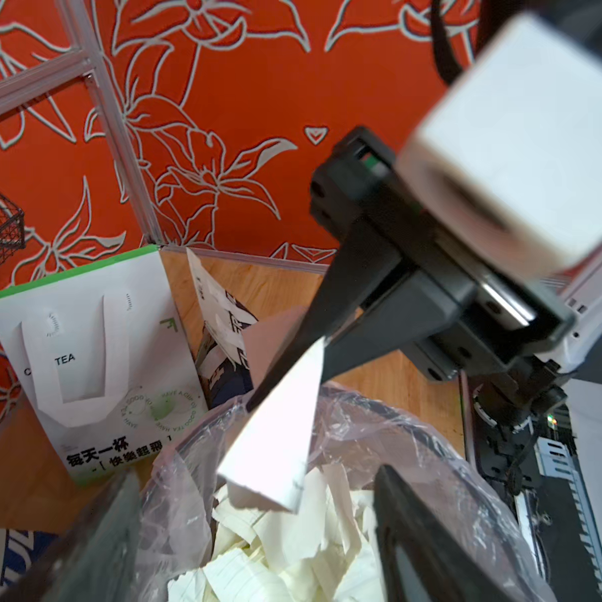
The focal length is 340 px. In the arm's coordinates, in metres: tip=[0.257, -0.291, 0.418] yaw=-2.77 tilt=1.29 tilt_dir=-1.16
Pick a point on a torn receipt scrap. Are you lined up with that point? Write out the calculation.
Torn receipt scrap: at (309, 557)
Where the gripper would land, going straight down: (257, 482)
Error right in the image ≈ 0.014 m
Error up in the image ≈ 0.024 m (measured parallel to the ground, though from here the point appears below the landing spot)
Image right, in the arm's axes = (cos(yaw), sin(yaw)) = (cos(-2.77), sin(-2.77)) = (-0.932, -0.363)
Image up, in the arm's axes = (-sin(yaw), cos(yaw)) = (0.363, -0.932)
Move = error right · image right + error up · image up = 0.014 · (-0.932, -0.363) + 0.024 · (0.363, -0.932) = (-0.004, -0.027) m
Target = tip + move = (0.257, -0.291) + (-0.004, -0.027) = (0.253, -0.318) m
Length of the move = √((-0.004)² + (-0.027)²) = 0.027 m
Lined up (within 0.02 m)? 0.027 ≥ 0.02, so no
